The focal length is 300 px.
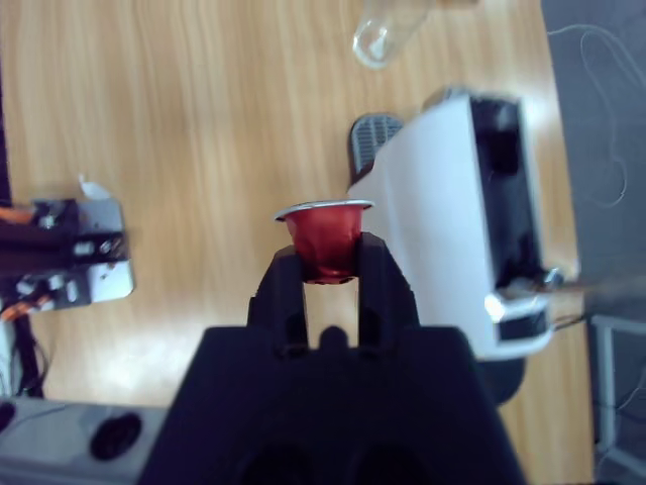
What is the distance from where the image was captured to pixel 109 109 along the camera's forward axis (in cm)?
34.2

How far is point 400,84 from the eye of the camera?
440mm

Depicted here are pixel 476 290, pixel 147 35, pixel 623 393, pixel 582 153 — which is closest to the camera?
pixel 476 290

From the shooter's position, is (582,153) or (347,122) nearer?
(347,122)

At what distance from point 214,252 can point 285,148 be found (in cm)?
16.3

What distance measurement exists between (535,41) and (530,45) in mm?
15

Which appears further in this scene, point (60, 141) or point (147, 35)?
point (147, 35)

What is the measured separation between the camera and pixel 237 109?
37.9 cm

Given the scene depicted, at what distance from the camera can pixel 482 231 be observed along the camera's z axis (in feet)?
0.733

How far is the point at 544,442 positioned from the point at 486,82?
2.029 ft

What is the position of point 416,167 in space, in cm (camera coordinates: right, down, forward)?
(7.1, -7.5, 25.1)

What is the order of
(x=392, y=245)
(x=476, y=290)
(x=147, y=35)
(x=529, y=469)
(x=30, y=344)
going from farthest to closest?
(x=529, y=469) → (x=147, y=35) → (x=30, y=344) → (x=392, y=245) → (x=476, y=290)

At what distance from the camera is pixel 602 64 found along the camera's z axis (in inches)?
61.72

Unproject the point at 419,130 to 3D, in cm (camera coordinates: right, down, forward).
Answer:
(7.1, -10.2, 24.3)

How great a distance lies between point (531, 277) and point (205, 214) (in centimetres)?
34.4

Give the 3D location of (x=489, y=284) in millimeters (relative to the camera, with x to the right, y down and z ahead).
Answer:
(118, 21, 224)

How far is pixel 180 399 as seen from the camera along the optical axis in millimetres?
48

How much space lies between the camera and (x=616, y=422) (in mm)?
1615

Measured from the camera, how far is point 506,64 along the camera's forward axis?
49.1 centimetres

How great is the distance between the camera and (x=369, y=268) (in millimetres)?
90

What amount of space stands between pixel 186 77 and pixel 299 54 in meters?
0.149

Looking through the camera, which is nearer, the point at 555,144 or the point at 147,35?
the point at 147,35

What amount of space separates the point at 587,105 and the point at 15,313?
2.242 m
